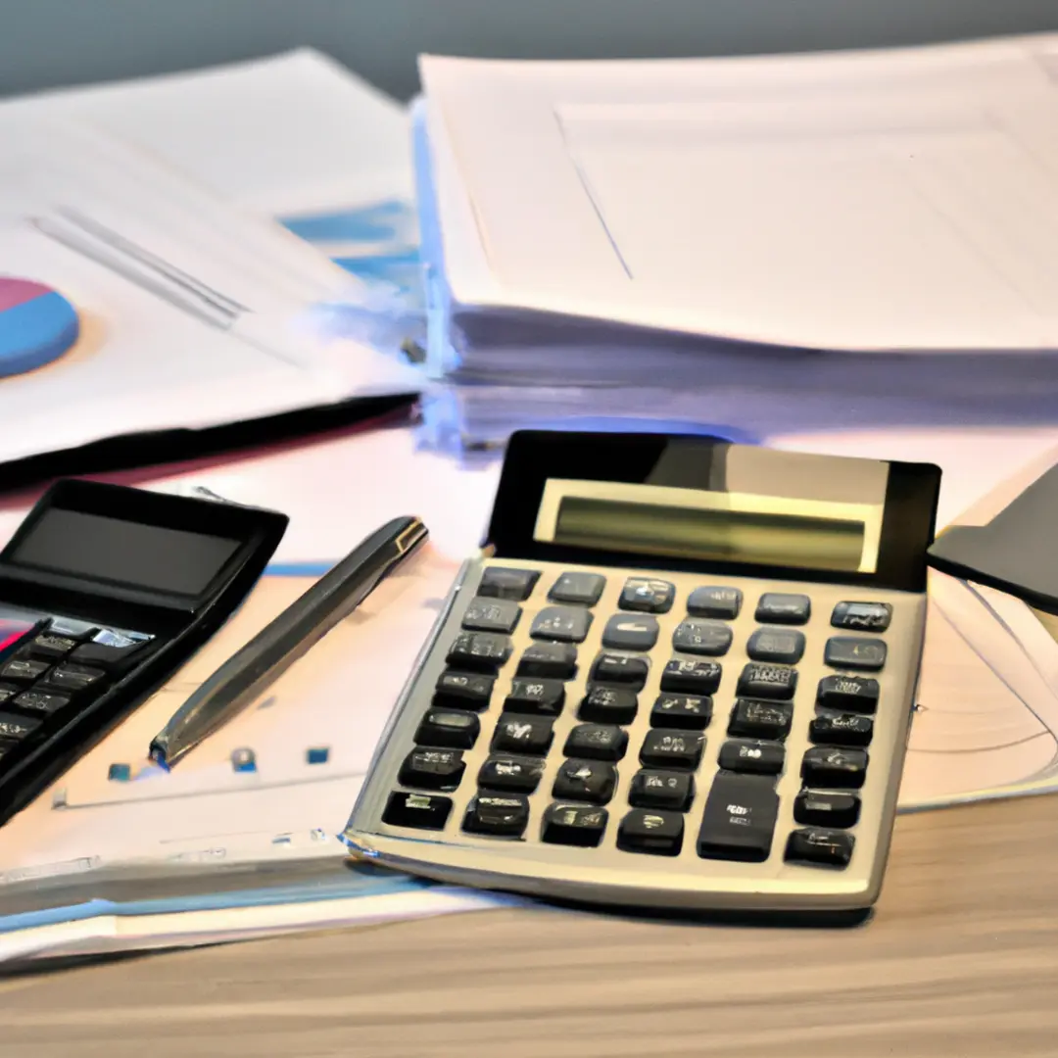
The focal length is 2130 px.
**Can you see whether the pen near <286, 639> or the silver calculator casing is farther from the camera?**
The pen is further.

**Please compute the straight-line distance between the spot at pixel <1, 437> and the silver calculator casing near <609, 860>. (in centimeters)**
About 29.4 centimeters.

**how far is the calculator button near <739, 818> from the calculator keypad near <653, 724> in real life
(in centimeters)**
It's about 4.3 centimeters.

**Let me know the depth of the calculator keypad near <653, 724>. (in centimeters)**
It's 55.3 centimeters away.

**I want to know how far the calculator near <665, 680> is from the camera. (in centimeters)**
The camera is 56.5 centimeters from the calculator near <665, 680>.

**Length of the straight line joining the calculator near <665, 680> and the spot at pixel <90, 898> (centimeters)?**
Roughly 15.9 centimeters.

